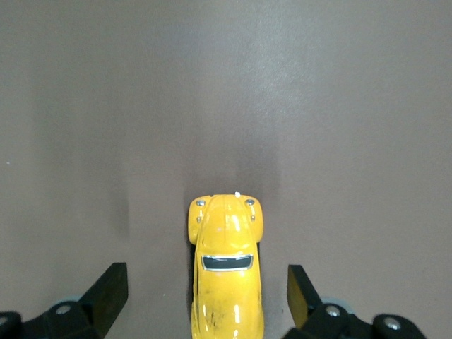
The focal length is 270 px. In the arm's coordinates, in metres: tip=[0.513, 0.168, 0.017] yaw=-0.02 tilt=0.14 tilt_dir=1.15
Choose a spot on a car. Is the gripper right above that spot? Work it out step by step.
Car: at (226, 275)
Spot straight below the gripper: (209, 270)
Gap right in the picture ≈ 0.009 m
Gap up in the picture ≈ 0.002 m
Picture right, in the arm's axes = (cos(yaw), sin(yaw)) = (cos(-0.02), sin(-0.02)) = (1.000, -0.020)
Picture up, in the arm's axes = (-sin(yaw), cos(yaw)) = (0.020, 1.000)
Move = gap right × picture right + gap up × picture up = 0.009 × (1.000, -0.020) + 0.002 × (0.020, 1.000) = (0.009, 0.002) m
Goal = tip + move = (0.513, 0.168) + (0.009, 0.002) = (0.522, 0.170) m
Length of the move = √(0.009² + 0.002²) = 0.009 m
Lined up (within 0.02 m)? 0.009 < 0.02, so yes
